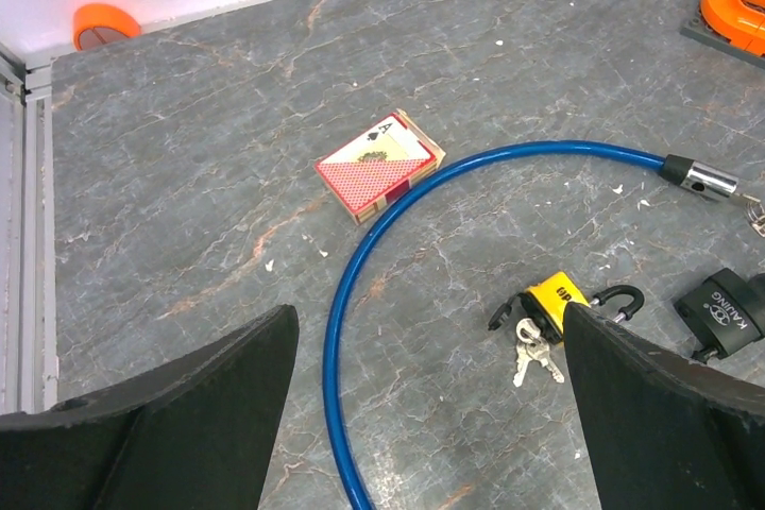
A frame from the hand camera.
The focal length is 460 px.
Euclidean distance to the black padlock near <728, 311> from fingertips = 29.5 cm
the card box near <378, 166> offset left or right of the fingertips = 4.5 cm left
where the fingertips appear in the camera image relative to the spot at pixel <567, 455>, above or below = above
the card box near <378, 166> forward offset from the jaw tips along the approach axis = 23.9 cm
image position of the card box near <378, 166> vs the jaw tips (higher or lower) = higher
